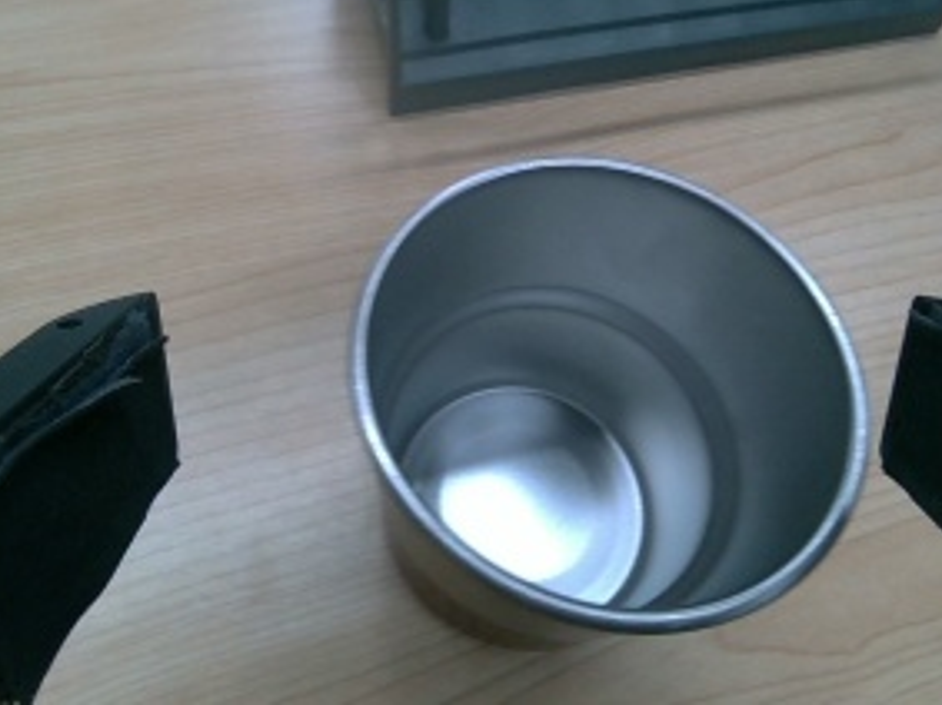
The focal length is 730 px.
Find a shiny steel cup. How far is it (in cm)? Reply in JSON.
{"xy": [610, 387], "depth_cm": 17.5}
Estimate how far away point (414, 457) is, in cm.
18.0
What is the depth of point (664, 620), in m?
0.09
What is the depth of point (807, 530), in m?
0.10
